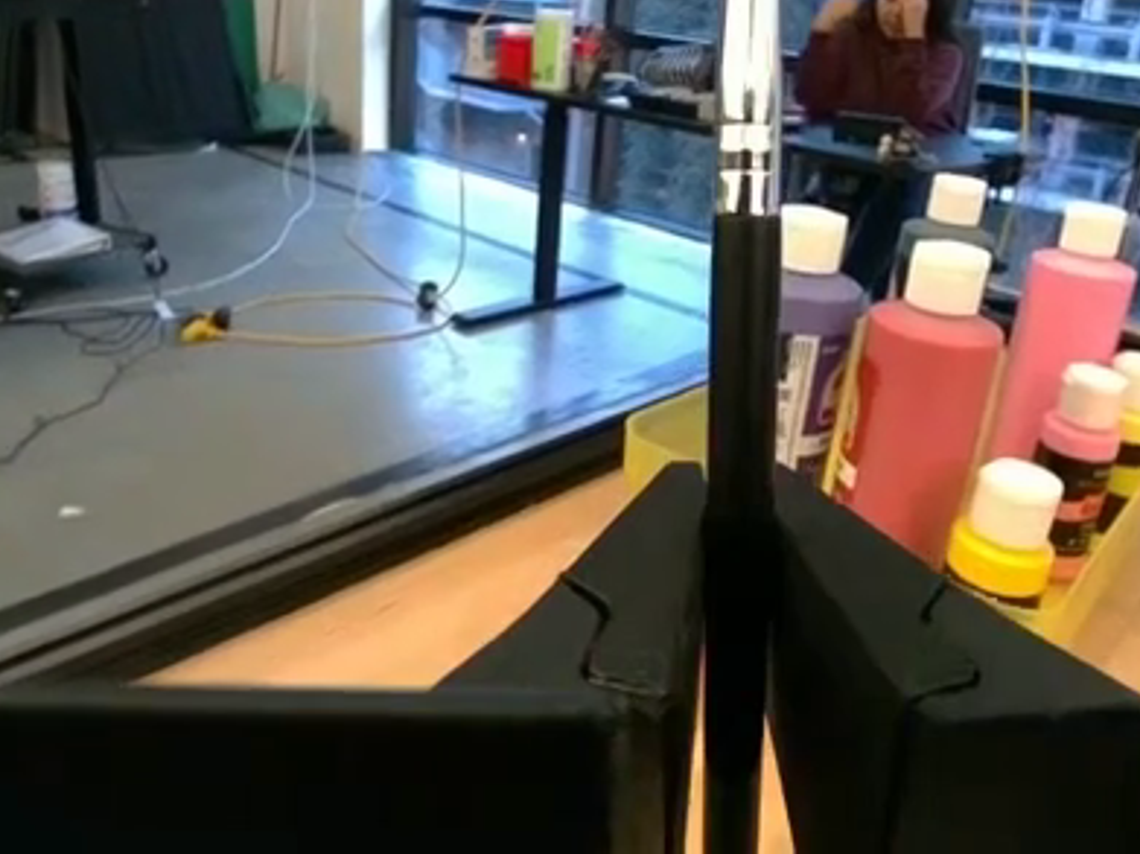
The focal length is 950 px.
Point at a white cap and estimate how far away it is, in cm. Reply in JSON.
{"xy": [1016, 488], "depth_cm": 30.9}
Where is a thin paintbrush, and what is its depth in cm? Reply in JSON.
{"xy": [744, 319], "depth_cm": 8.5}
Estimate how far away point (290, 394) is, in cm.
245.4
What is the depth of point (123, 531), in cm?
182.1
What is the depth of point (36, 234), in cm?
299.4
